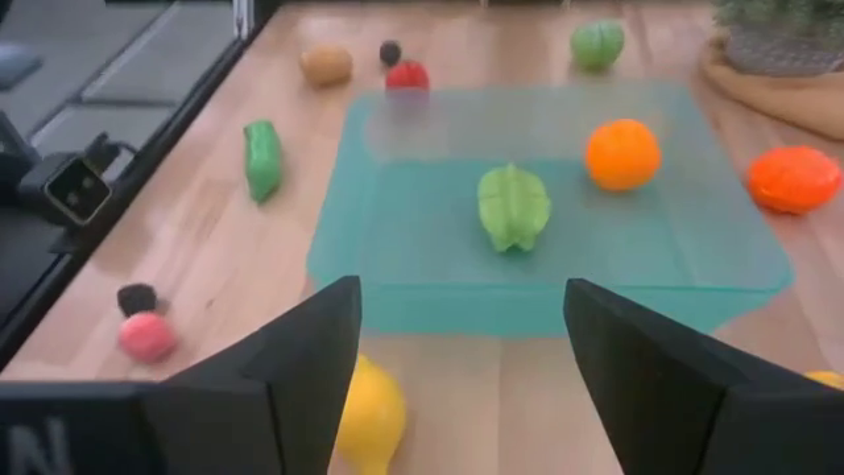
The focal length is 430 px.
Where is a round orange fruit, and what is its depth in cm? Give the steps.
Pixel: (623, 147)
Edges: (623, 119), (623, 190)
Span in pixels = 190 - 119 = 71 px
Physical span: about 5.3 cm
Depth = focal length * physical span / span in pixels = 430 * 5.3 / 71 = 32.1 cm
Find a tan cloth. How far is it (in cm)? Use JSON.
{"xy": [798, 99], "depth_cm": 37.2}
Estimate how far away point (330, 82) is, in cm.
46.5
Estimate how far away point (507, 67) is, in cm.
47.0
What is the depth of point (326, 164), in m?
0.39
